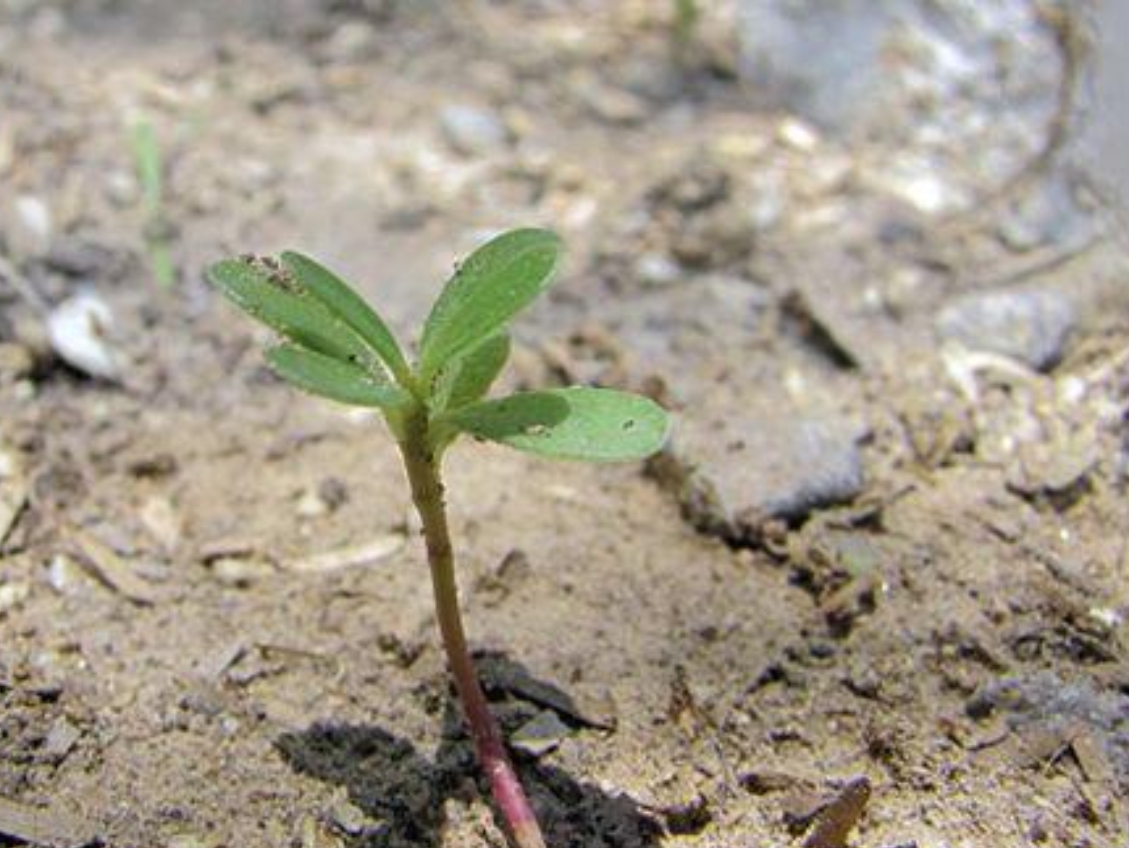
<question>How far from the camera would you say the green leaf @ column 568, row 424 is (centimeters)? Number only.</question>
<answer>13.9</answer>
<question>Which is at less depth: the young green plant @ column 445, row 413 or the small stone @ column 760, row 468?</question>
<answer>young green plant</answer>
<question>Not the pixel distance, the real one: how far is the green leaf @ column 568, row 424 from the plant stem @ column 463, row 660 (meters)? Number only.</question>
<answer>0.024</answer>
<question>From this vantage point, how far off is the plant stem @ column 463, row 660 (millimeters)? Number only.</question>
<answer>154</answer>
